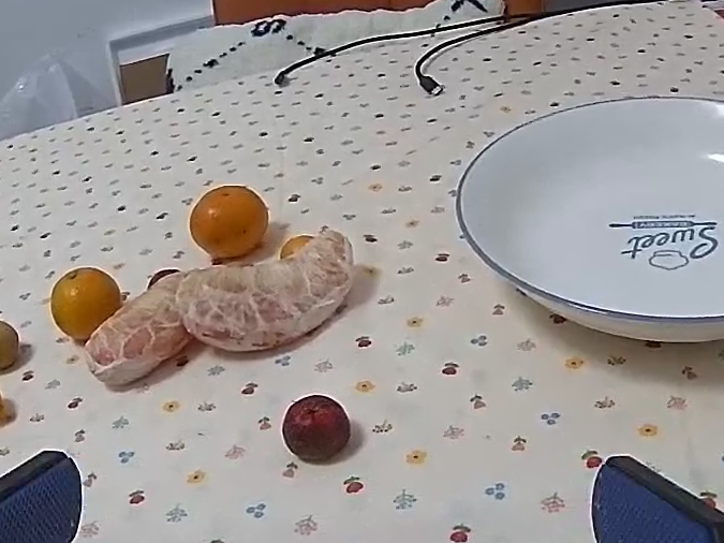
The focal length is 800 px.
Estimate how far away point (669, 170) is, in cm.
41.6
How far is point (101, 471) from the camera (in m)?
0.33
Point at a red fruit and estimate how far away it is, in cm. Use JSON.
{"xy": [312, 428], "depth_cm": 30.5}
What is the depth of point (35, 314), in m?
0.45
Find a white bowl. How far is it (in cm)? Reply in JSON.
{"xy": [676, 220], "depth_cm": 38.5}
